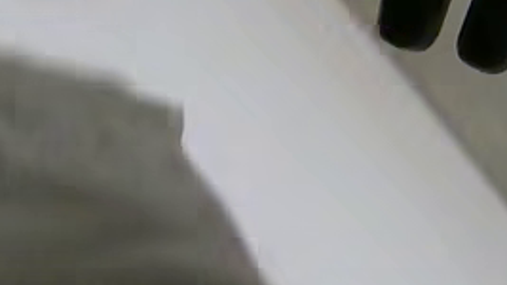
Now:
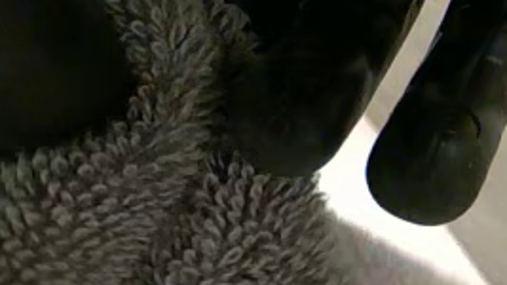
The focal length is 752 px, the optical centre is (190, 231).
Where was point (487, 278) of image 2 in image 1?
[494, 187]
